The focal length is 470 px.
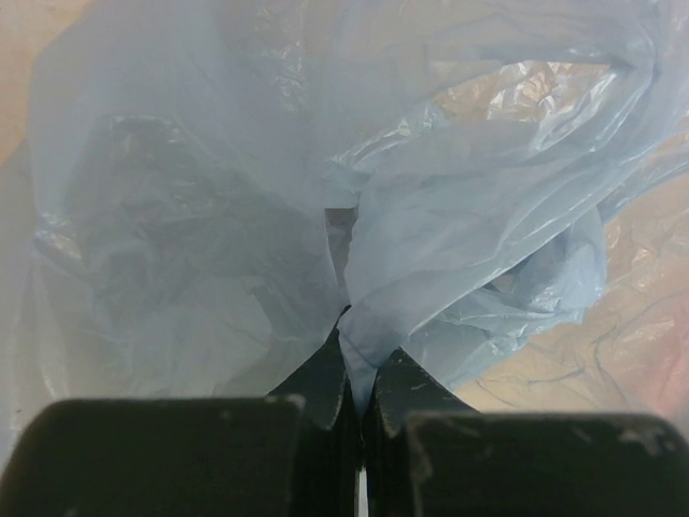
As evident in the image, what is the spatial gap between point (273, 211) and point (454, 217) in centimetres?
5.6

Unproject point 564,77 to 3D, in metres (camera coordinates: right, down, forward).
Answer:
(0.073, -0.060, 0.151)

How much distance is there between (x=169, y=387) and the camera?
5.84 inches

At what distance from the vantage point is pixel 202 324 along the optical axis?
14.8 centimetres

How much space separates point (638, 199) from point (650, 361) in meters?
0.085

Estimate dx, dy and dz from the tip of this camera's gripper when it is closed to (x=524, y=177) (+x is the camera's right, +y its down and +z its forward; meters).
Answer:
(0.054, -0.046, 0.004)

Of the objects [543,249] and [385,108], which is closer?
[385,108]

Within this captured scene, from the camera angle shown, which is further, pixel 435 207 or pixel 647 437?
pixel 435 207

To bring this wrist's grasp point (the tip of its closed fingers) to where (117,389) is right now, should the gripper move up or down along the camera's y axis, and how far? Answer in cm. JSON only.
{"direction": "down", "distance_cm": 2.1}

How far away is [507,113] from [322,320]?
9.0 centimetres

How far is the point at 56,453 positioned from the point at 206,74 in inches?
4.63

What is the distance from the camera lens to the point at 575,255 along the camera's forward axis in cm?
16.5

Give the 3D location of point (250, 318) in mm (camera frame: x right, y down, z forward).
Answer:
(-30, 19, 149)

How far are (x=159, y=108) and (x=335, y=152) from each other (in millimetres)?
50

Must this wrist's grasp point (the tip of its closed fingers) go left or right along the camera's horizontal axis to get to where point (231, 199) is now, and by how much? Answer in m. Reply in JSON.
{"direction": "left", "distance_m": 0.039}

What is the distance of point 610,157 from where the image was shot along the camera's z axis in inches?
6.42

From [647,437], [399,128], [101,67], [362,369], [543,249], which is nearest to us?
[647,437]

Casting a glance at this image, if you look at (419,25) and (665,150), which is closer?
(419,25)

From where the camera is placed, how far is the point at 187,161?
13.4 centimetres

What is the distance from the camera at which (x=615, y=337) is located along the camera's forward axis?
0.212m

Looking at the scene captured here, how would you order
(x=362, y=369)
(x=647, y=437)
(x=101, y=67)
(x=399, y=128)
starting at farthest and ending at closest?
1. (x=399, y=128)
2. (x=101, y=67)
3. (x=362, y=369)
4. (x=647, y=437)

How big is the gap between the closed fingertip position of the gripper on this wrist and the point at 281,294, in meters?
0.027

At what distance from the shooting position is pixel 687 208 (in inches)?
7.53

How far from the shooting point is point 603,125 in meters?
0.158

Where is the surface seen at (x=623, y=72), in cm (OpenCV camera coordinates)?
(9.6, -6.4, 15.5)

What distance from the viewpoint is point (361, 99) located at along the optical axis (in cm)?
13.8

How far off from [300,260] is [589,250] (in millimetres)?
107
